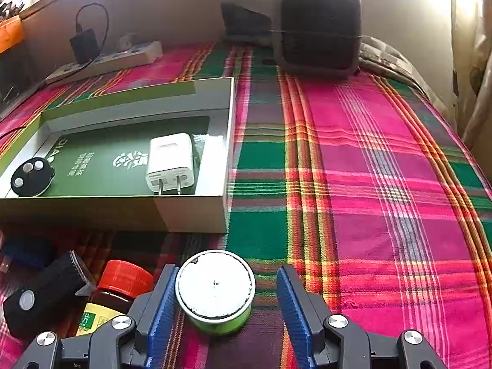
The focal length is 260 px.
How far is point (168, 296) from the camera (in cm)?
9.6
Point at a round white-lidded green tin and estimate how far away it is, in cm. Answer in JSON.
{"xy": [215, 291], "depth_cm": 10.6}
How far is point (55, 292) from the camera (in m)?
0.117
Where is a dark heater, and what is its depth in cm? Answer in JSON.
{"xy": [318, 30], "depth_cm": 25.3}
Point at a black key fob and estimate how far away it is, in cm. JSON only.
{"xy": [33, 176], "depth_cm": 19.1}
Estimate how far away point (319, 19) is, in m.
0.242
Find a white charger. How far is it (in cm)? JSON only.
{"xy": [171, 163], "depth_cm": 17.4}
